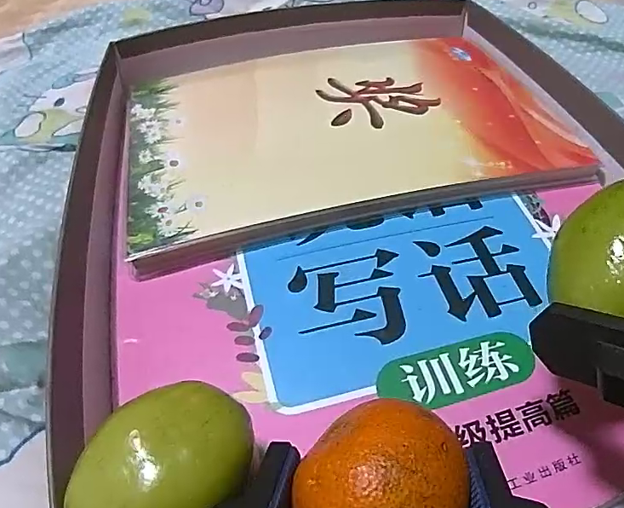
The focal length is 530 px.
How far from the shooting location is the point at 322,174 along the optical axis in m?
0.205

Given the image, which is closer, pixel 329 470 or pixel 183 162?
pixel 329 470

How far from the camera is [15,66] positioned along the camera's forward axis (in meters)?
0.319

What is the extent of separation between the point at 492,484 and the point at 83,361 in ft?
0.390

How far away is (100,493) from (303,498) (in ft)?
0.145

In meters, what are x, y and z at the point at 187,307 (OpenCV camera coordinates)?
(-0.042, 0.017, 0.174)

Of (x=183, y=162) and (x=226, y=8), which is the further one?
(x=226, y=8)

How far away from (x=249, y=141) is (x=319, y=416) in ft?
0.413

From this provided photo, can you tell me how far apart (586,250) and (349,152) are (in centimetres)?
11.6

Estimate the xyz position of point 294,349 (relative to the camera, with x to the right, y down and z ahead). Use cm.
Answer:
(-0.6, 2.9, 16.0)

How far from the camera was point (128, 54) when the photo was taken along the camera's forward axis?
278mm

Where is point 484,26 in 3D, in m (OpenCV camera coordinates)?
(0.101, -0.144, 0.293)

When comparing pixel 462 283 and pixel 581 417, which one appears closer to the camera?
pixel 581 417

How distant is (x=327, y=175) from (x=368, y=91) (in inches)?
2.74

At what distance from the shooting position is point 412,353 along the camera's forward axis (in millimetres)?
156

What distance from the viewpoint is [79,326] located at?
0.151 meters

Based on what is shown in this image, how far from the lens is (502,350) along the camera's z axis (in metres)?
0.155

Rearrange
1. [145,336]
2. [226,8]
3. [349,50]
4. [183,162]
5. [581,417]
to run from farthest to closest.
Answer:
[226,8] > [349,50] > [183,162] > [145,336] > [581,417]

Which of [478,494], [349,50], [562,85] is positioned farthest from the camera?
[349,50]

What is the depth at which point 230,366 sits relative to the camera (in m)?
0.157

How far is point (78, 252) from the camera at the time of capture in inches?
6.63

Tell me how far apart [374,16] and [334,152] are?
13.7 cm

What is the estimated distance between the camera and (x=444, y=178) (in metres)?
0.201
